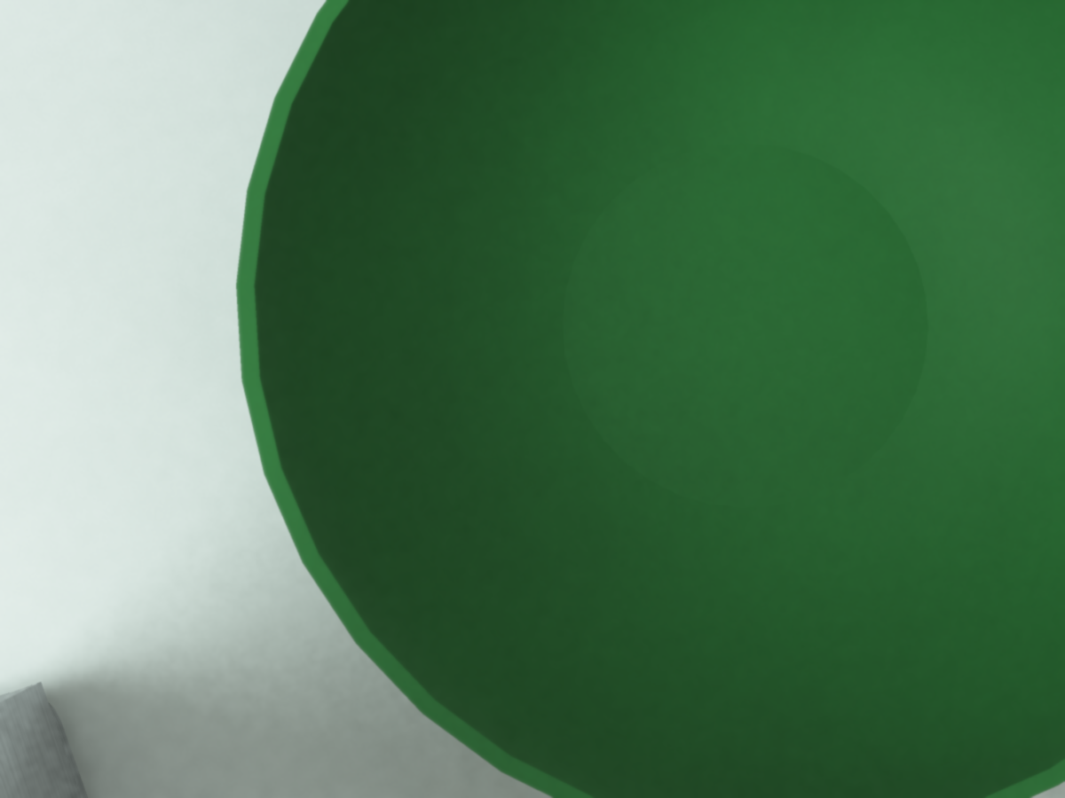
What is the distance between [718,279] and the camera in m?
0.356

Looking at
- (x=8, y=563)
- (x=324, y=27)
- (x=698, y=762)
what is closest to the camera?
(x=324, y=27)

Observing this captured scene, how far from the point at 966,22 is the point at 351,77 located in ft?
0.385

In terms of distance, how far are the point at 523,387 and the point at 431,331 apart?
0.074 ft

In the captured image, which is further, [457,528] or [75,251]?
[75,251]

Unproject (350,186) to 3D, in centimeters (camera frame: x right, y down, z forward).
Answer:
(-3.3, -3.9, 32.4)

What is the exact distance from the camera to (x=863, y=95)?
0.353 m

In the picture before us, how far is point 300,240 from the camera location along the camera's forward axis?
0.313 meters

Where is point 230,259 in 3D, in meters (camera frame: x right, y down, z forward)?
(-0.061, -0.028, 0.361)

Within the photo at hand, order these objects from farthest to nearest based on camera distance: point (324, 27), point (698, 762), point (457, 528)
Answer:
point (457, 528) → point (698, 762) → point (324, 27)

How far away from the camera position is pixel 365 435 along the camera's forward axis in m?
0.327

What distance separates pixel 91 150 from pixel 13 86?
0.021 metres

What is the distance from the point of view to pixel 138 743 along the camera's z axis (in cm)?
35.8

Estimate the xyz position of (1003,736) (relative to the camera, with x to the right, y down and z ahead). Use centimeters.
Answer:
(8.1, 5.8, 30.8)

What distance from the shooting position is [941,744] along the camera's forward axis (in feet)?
1.027

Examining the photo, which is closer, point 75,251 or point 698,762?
point 698,762

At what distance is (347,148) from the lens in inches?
12.64

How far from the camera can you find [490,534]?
13.39 inches

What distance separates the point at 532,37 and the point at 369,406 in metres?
0.077

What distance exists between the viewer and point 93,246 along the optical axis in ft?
1.185

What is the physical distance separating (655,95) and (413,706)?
13.1cm

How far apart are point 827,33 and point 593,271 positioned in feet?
0.213
